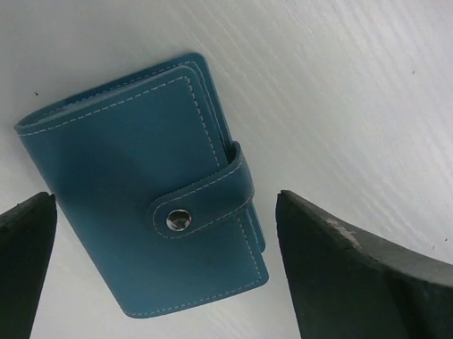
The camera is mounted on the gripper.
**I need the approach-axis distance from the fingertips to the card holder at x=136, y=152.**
Estimated 10 millimetres.

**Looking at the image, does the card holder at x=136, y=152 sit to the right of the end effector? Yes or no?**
No

